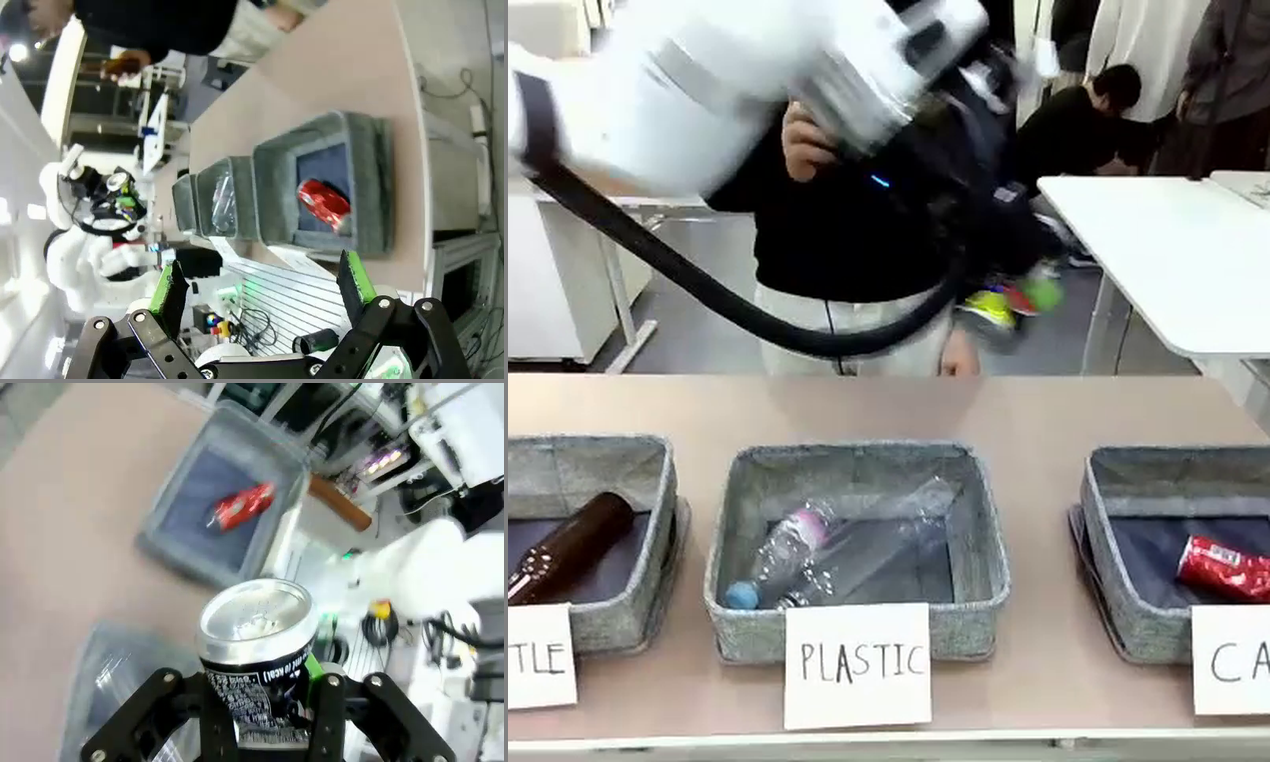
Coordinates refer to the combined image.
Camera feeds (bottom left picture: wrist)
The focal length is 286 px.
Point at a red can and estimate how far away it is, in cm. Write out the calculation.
Pixel: (241, 506)
Edges: (234, 495), (247, 521)
Apparent size = √((247 - 234)² + (521 - 495)²) = 29 px
Real size ≈ 5.8 cm
Distance from the camera = focal length × real size / apparent size = 286 × 5.8 / 29 = 57.2 cm
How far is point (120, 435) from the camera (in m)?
0.505
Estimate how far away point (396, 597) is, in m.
0.448
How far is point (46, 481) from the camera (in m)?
0.410
